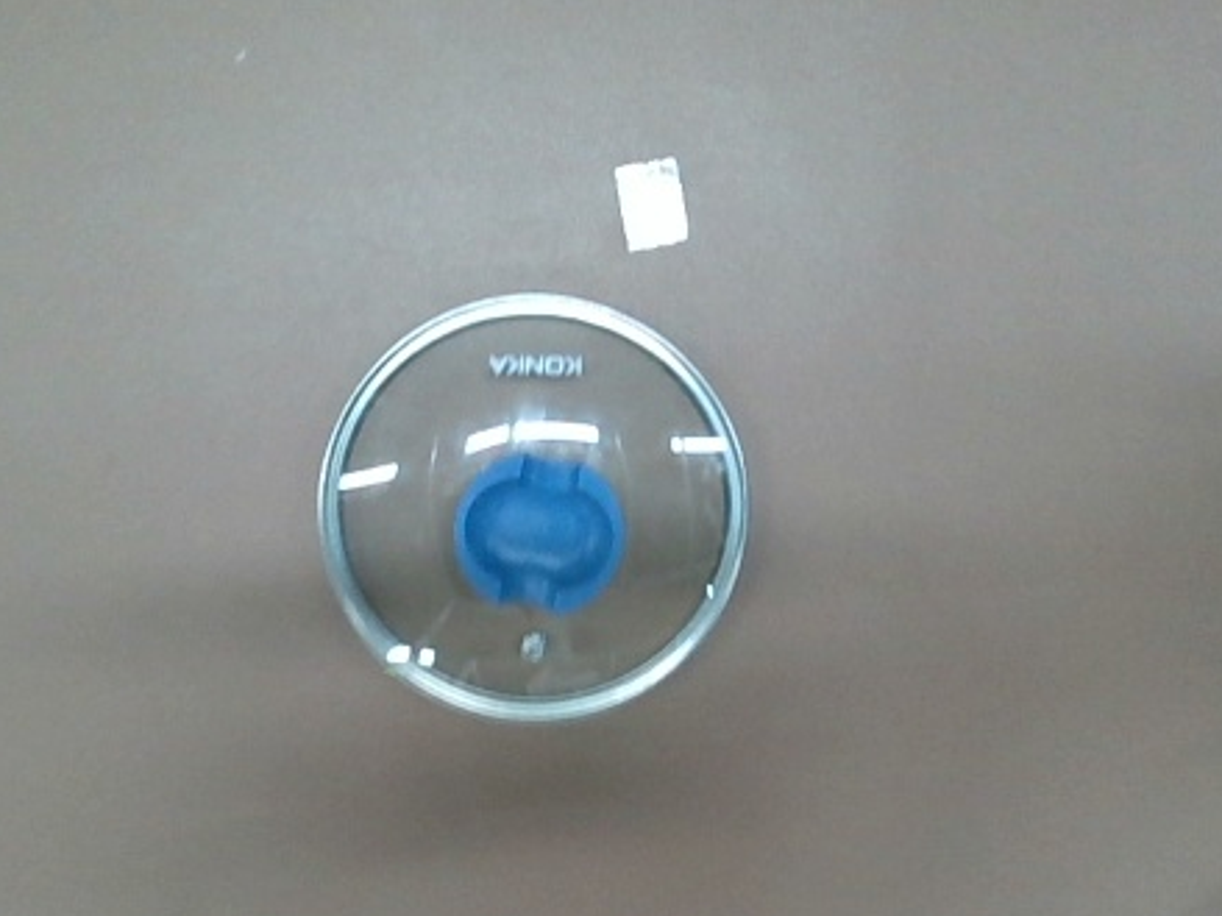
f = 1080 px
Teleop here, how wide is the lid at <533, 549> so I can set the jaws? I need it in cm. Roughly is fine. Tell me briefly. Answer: I'd estimate 17 cm.
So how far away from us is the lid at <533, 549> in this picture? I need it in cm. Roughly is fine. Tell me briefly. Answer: It's roughly 40 cm from the lens.
